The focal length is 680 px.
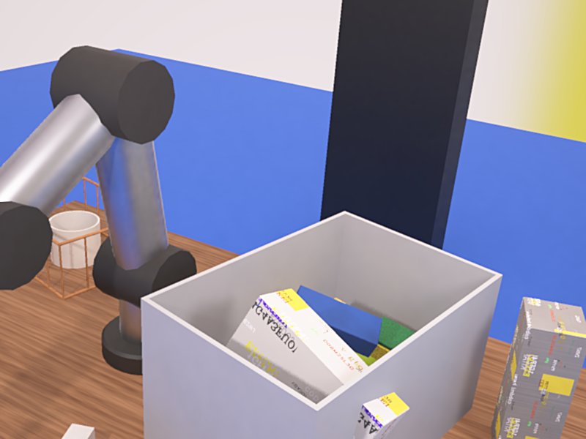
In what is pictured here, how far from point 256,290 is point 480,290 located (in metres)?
0.293

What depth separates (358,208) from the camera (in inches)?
114.41

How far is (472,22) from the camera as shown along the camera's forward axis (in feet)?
8.040

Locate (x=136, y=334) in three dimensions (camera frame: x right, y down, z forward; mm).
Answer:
(-228, 168, 985)

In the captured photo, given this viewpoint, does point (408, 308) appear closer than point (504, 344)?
Yes

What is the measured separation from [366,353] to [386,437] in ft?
0.499

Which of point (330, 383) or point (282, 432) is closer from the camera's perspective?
point (282, 432)

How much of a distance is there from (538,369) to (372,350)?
0.207 meters

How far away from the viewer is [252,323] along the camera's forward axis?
0.760 m

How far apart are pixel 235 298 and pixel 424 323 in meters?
0.285

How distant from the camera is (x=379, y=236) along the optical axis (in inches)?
39.13

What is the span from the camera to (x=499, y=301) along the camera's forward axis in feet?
9.137

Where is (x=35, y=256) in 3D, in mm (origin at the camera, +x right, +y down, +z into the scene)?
(-301, 43, 793)

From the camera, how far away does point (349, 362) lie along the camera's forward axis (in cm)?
73.8

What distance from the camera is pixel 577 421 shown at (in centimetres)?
96.5

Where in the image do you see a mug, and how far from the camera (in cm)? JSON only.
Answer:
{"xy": [76, 248], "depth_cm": 123.4}

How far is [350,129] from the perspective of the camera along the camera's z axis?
2.798 meters

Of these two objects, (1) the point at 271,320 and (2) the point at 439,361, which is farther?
(2) the point at 439,361

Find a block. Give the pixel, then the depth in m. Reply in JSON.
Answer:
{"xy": [345, 320], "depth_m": 0.894}
